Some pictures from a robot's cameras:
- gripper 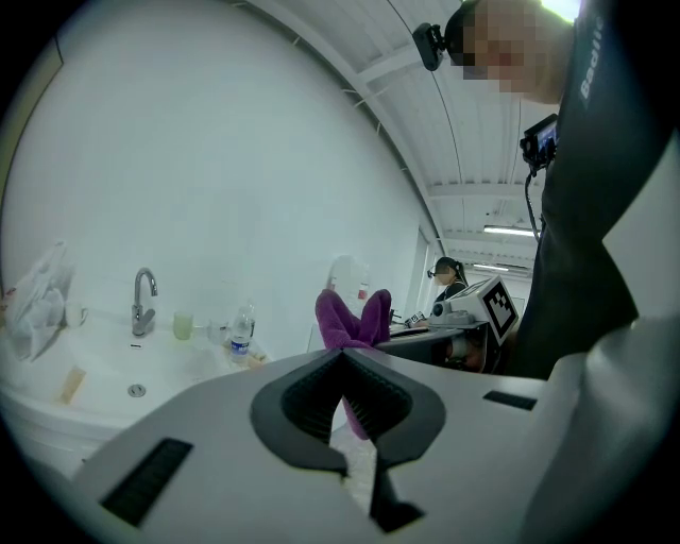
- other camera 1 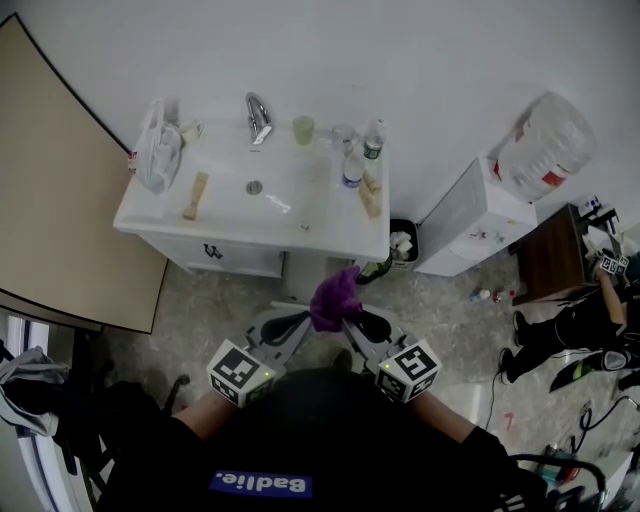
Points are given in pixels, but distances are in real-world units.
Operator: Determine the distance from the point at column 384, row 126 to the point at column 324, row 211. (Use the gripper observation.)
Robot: 4 ft
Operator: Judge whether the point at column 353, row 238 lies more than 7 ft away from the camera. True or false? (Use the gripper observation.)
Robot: false
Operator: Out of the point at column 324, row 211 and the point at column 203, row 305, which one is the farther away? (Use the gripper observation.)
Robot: the point at column 324, row 211
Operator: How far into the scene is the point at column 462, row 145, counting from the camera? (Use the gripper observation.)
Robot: 4 ft
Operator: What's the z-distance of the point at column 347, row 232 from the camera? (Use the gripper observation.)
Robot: 4 ft
